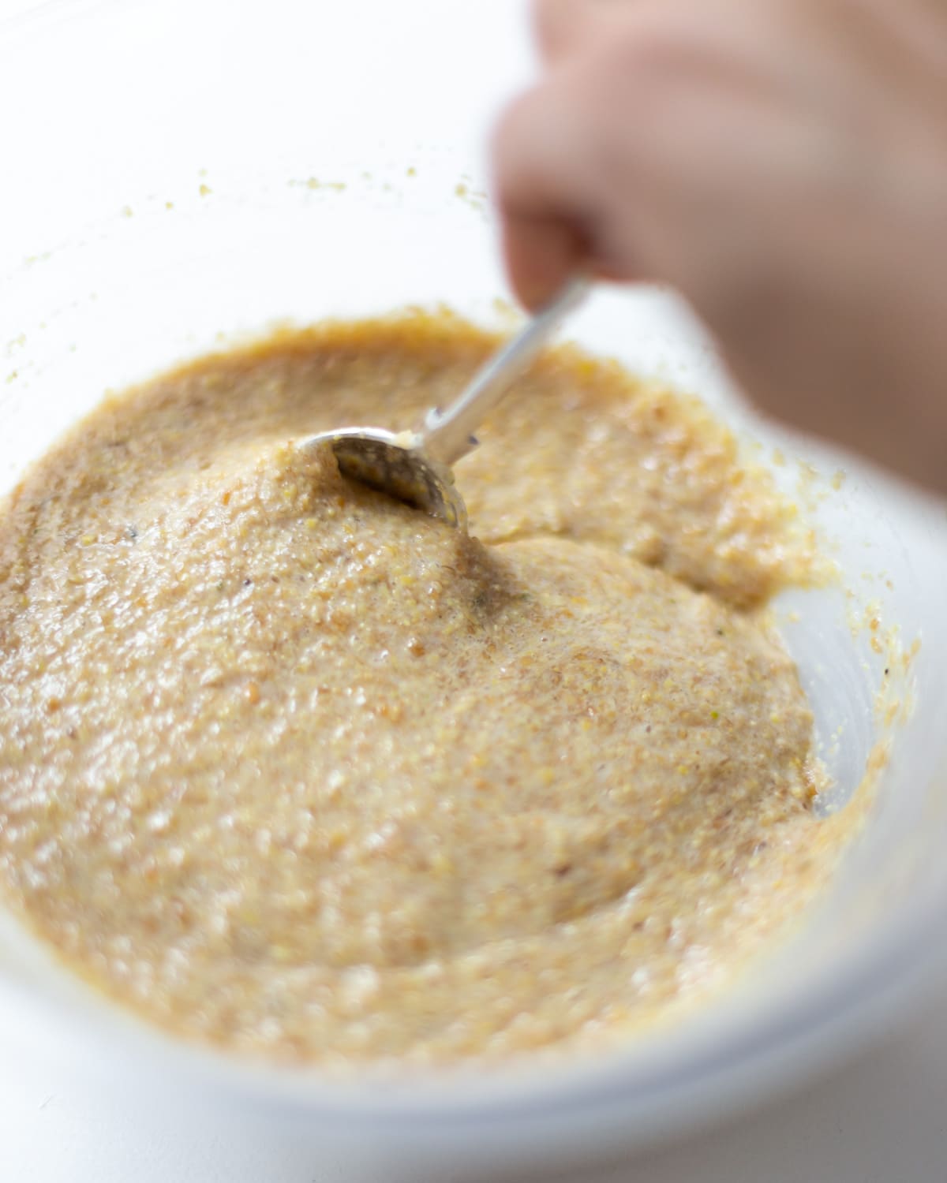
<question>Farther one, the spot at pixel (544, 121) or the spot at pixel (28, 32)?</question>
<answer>the spot at pixel (28, 32)</answer>
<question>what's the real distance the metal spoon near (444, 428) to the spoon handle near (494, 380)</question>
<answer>30 millimeters</answer>
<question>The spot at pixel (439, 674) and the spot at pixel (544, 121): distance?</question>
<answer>148 millimeters</answer>
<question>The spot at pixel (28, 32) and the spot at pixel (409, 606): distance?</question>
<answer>196 millimeters</answer>
